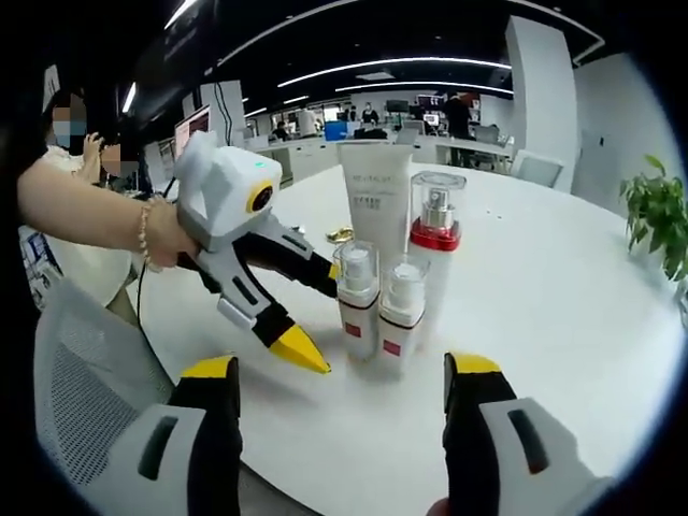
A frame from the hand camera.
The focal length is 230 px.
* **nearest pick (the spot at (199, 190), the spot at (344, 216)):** The spot at (199, 190).
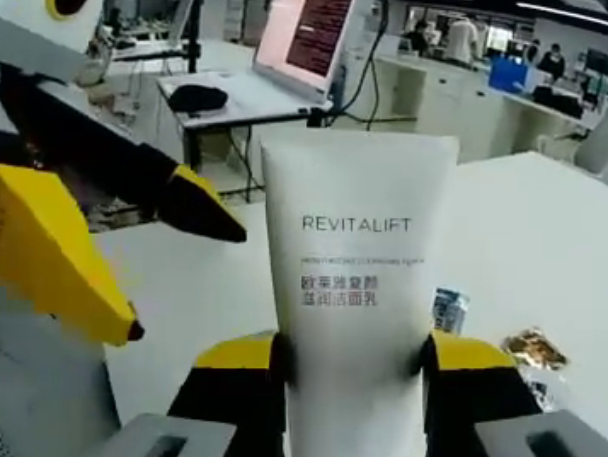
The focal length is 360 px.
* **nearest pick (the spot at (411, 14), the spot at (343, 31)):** The spot at (343, 31).
